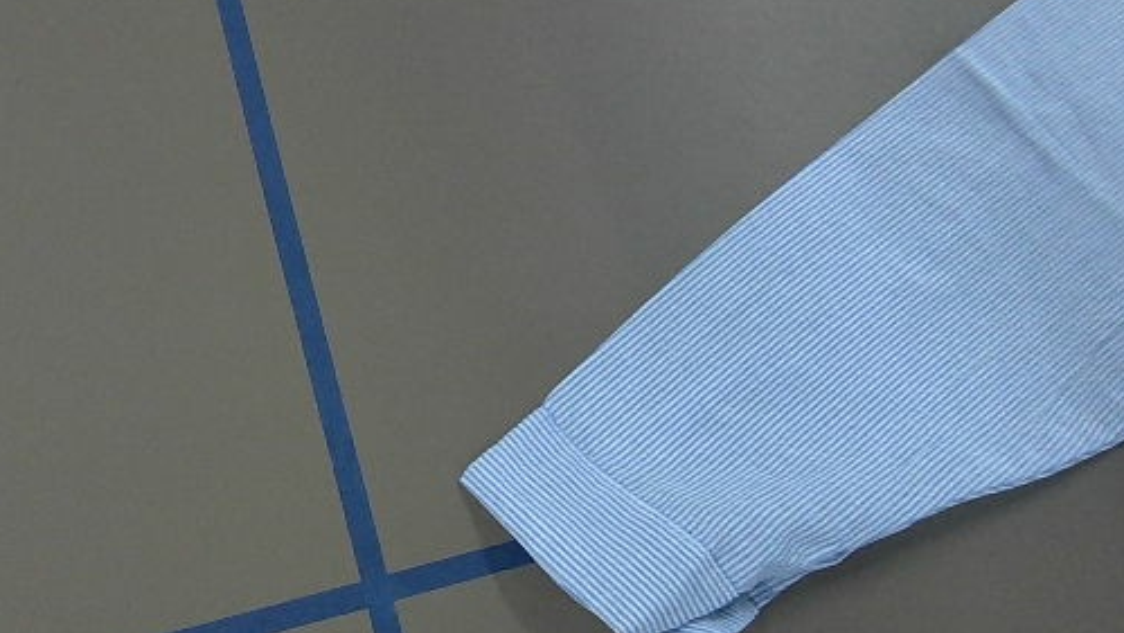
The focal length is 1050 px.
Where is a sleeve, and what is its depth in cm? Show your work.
Location: (944, 318)
Edges: (809, 167), (1048, 472)
Span in pixels = sqrt((1048 - 809)^2 + (472 - 167)^2) = 387 px
Real span: about 15.2 cm
Depth = focal length * real span / span in pixels = 1050 * 15.2 / 387 = 41.2 cm
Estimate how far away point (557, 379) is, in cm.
40.5
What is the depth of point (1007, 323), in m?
0.42
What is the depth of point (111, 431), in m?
0.39
